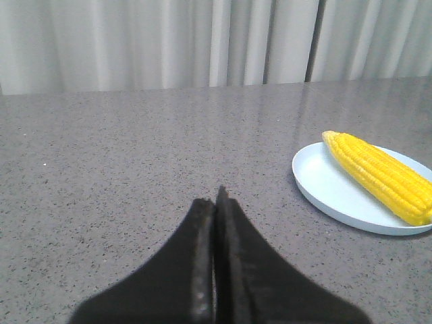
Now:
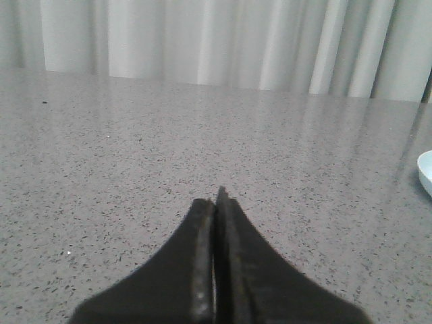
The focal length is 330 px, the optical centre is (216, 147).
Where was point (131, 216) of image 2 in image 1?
[50, 279]
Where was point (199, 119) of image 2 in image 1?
[105, 143]
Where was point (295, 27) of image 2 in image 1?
[187, 27]
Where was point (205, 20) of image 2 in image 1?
[95, 29]
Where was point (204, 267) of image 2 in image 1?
on the gripper
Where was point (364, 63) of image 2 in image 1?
[254, 55]
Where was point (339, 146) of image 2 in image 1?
[234, 151]
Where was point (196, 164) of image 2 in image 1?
[106, 201]
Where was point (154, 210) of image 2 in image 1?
[70, 267]
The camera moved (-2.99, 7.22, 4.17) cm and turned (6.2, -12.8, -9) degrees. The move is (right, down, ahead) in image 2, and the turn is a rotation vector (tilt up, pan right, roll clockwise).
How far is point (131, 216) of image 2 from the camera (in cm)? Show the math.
Match in image 1: (50, 279)
Lens distortion: small
Corrected for the turn = (50, 279) rotated by (-6.2, 12.8, 9) degrees = (109, 287)
Disparity in y = 287 - 216 = 71 px
Pixels from centre = 287 - 147 = 140 px
Depth = (focal length × move down - pixels from centre × move ahead) / disparity = (330 × 7.22 - 140 × 4.17) / 71 = (2382.6 - 583.8) / 71 = 1798.8 / 71 = 25.3 cm
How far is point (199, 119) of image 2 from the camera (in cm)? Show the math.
Match in image 1: (105, 143)
Lens distortion: small
Corrected for the turn = (105, 143) rotated by (-6.2, 12.8, 9) degrees = (181, 167)
Disparity in y = 167 - 119 = 48 px
Pixels from centre = 167 - 147 = 20 px
Depth = (focal length × move down - pixels from centre × move ahead) / disparity = (330 × 7.22 - 20 × 4.17) / 48 = (2382.6 - 83.4) / 48 = 2299.2 / 48 = 47.9 cm
